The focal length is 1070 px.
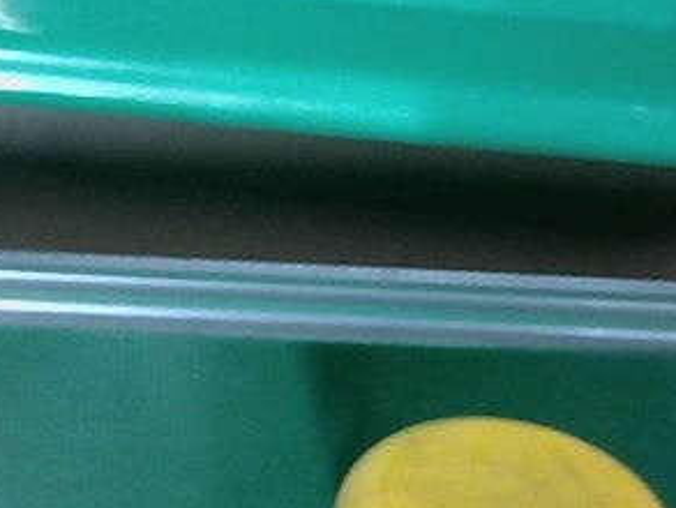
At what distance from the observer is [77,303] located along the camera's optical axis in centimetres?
16.0

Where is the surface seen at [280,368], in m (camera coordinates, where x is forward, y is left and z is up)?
(0.161, 0.009, -0.017)

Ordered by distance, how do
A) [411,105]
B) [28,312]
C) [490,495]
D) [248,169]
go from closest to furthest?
[490,495] < [28,312] < [411,105] < [248,169]

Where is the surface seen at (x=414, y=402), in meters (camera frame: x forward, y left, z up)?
(0.163, -0.012, -0.023)

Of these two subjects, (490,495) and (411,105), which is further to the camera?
(411,105)

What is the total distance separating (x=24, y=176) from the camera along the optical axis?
0.721 feet

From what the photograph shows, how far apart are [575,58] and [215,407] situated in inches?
3.58

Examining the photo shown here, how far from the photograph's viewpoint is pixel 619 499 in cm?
13.0

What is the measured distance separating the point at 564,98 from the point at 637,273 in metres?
0.06

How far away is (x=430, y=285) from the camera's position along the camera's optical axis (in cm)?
17.3

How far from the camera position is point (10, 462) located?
167 millimetres

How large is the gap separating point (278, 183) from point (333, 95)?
38 mm

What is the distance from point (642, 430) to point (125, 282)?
8.3cm

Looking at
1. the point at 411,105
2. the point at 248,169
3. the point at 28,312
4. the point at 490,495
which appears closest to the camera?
the point at 490,495

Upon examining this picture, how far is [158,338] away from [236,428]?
18 millimetres

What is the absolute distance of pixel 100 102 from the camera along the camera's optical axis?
0.19 meters

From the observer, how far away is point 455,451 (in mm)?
137

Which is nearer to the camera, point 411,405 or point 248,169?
point 411,405

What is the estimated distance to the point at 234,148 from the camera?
0.714 ft

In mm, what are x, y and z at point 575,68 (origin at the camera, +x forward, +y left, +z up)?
(192, -43, 33)

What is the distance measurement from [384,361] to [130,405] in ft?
0.13

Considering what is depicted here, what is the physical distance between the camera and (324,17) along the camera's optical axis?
0.20 meters
